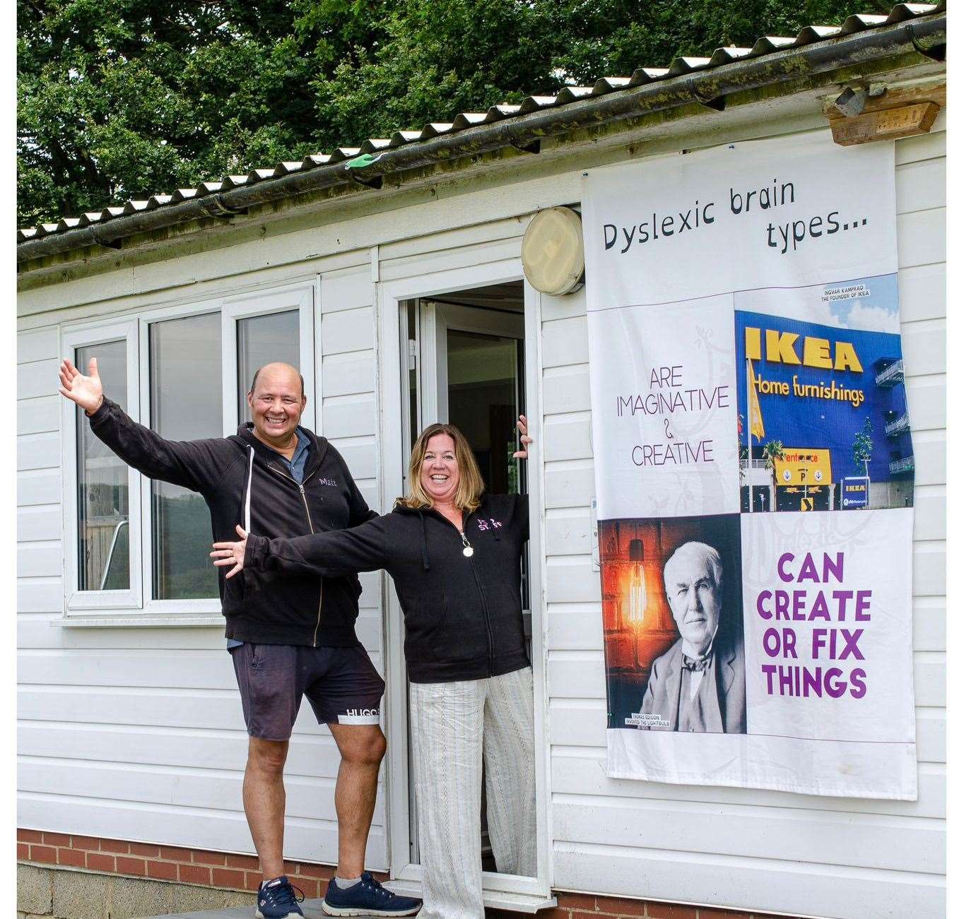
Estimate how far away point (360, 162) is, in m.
5.906
